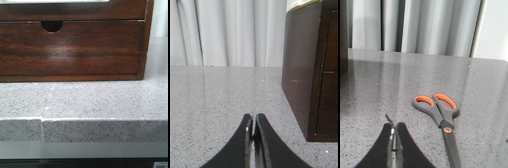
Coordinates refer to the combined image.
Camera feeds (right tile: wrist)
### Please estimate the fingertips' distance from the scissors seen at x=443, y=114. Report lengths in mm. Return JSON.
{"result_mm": 212}

